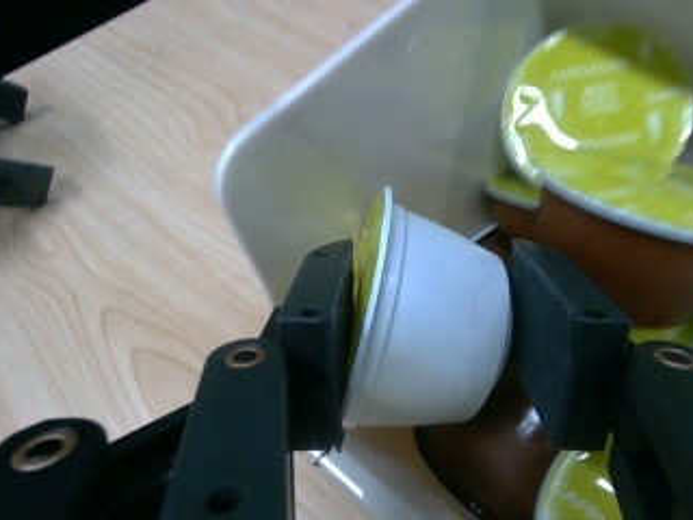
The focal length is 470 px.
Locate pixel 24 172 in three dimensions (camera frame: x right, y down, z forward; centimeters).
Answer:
(-15.8, -4.3, 24.4)

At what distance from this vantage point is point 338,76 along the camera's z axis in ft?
0.302

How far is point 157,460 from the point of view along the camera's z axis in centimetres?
6.6

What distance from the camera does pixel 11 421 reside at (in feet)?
0.621

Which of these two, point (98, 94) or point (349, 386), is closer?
point (349, 386)

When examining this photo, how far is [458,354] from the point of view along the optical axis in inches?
3.03

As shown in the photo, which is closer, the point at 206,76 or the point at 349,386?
the point at 349,386

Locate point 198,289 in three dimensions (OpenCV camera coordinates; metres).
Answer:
(-0.064, 0.013, 0.210)

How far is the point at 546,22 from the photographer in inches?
5.43

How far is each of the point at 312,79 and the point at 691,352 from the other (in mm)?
77

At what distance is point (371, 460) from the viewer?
10.2 cm

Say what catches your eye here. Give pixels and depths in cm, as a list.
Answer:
- white box (360, 120): 10.2 cm
- white capsule (429, 326): 7.6 cm

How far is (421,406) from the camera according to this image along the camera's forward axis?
7.9cm

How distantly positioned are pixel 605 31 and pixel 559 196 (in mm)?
74

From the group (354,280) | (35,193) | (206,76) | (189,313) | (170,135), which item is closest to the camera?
(354,280)

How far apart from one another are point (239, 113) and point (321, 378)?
0.785 ft

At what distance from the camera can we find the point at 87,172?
274 mm

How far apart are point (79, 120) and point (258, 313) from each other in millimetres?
204
